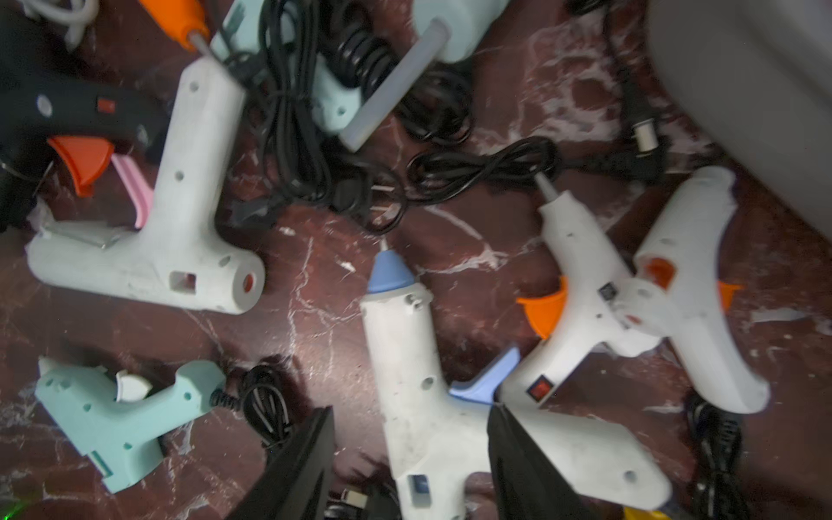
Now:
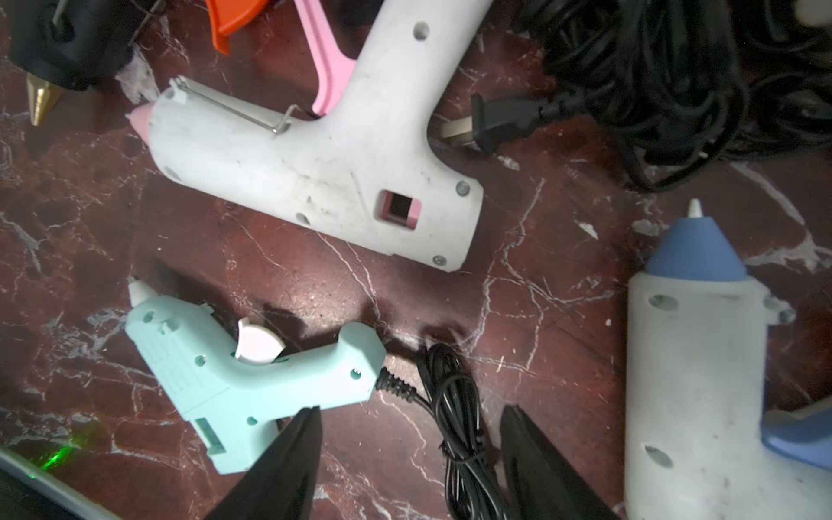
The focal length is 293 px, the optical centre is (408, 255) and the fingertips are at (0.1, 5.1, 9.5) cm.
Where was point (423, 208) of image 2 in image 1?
[197, 278]
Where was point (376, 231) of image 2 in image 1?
[175, 297]
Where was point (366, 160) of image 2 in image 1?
[160, 255]
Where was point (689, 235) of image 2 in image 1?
[379, 264]
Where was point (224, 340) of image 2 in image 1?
[109, 390]
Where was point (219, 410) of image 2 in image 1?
[104, 442]
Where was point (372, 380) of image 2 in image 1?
[199, 398]
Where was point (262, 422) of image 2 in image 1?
[136, 446]
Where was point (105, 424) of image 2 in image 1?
[37, 475]
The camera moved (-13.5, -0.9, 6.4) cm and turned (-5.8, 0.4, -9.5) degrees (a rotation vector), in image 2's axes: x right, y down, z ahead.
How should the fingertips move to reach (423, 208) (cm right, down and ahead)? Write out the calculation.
Match in image 1: (197, 278)
Lens distortion: small
With the camera's turn undone = (197, 278) rotated by (5.8, -0.4, 9.5) degrees = (195, 213)
Parallax in x = 195 - 423 = -228 px
Pixels from centre = 195 - 408 = -213 px
Depth = (focal length · move right - pixels from centre · move ahead) / parallax = (293 · (-13.5) - (-213) · 6.4) / (-228) = (-3955.5 - (-1363.2)) / (-228) = -2592.3 / (-228) = 11.4 cm
Right of the camera = (x - centre x) · depth / focal length = (423 - 408) · 11.4 / 293 = 0.6 cm
Down from the camera = (y - centre y) · depth / focal length = (208 - 255) · 11.4 / 293 = -1.8 cm
From the fingertips = (right, down, depth) - fingertips = (0.6, -1.8, 11.4) - (0.1, 5.1, 9.5) = (0.5, -6.9, 1.9) cm
Is that point where the fingertips would close? no
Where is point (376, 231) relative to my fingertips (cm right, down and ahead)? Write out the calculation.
Match in image 1: (175, 297)
Lens distortion: small
With the camera's turn undone = (175, 297) rotated by (5.8, -0.4, 9.5) degrees = (171, 228)
Parallax in x = 171 - 376 = -205 px
Pixels from centre = 171 - 408 = -237 px
Depth = (focal length · move right - pixels from centre · move ahead) / parallax = (293 · (-13.5) - (-237) · 6.4) / (-205) = (-3955.5 - (-1516.8)) / (-205) = -2438.7 / (-205) = 11.9 cm
Right of the camera = (x - centre x) · depth / focal length = (376 - 408) · 11.9 / 293 = -1.3 cm
Down from the camera = (y - centre y) · depth / focal length = (231 - 255) · 11.9 / 293 = -1.0 cm
From the fingertips = (right, down, depth) - fingertips = (-1.3, -1.0, 11.9) - (0.1, 5.1, 9.5) = (-1.4, -6.1, 2.4) cm
Is that point where the fingertips would close? no
